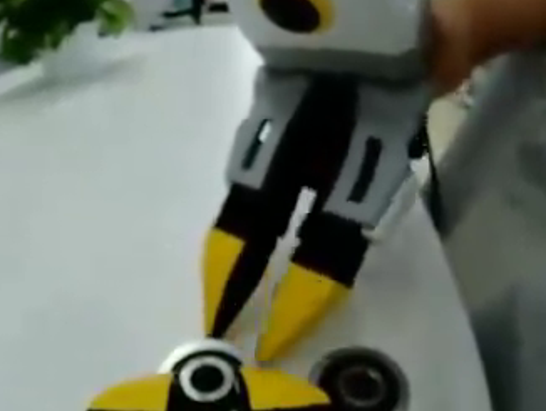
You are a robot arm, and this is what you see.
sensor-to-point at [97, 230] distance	223 mm
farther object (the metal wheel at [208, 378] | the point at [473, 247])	The point at [473, 247]
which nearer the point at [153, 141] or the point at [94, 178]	The point at [94, 178]
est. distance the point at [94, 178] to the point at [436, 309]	282 mm
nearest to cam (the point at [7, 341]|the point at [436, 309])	The point at [7, 341]
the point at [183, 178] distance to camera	288 mm
